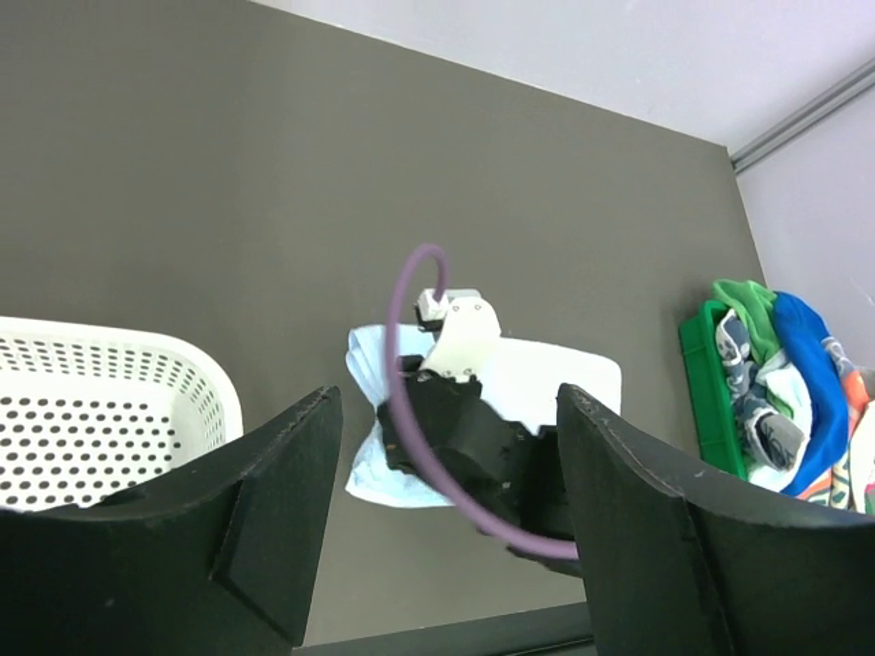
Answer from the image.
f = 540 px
### Work out how far the white basket at (107, 409) is from the camera's viewpoint. Report lengths in inches. Number only.
17.4

### right of the claw: the white basket at (107, 409)?
No.

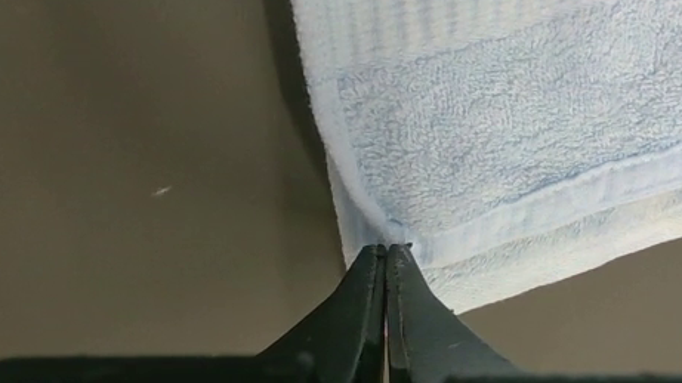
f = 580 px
### Work out how far the towel at (573, 36) is from the camera's viewpoint. Report lengths in inches. Number only.
5.8

### right of the claw: the towel at (573, 36)?
Yes.

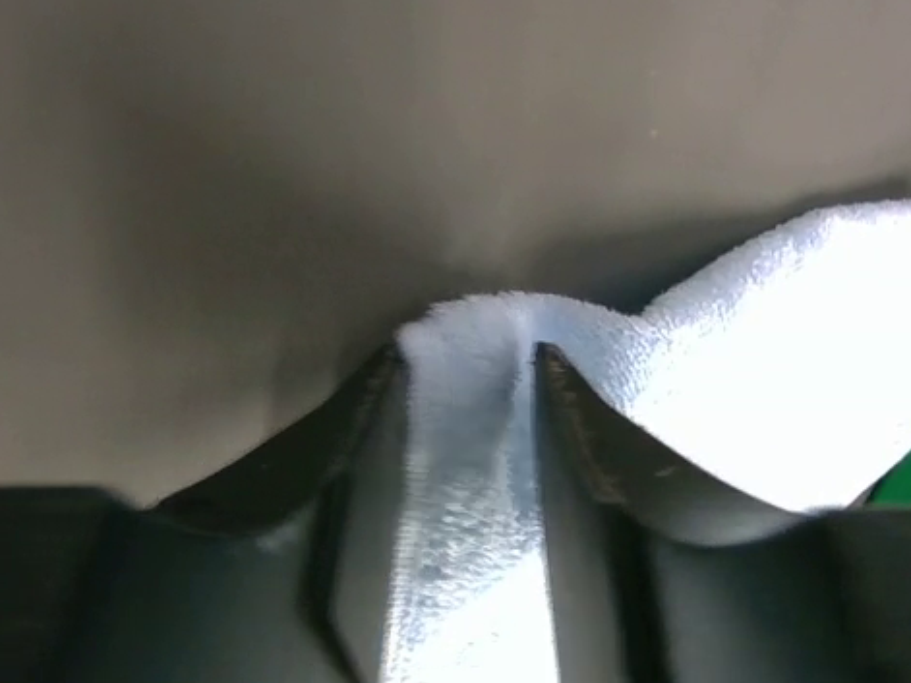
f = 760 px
### Work out how far the towel at (793, 368) is from the camera's viewpoint. Report lengths in inches. Number only.
9.0

### right of the claw: the towel at (793, 368)?
Yes.

